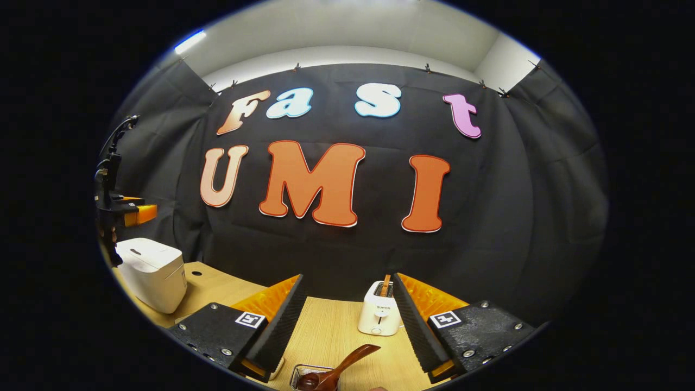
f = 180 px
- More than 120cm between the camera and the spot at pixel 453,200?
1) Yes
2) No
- 2
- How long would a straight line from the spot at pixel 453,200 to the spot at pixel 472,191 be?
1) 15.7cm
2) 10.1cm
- 2
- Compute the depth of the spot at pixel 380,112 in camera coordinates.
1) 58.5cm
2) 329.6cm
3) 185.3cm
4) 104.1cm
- 1
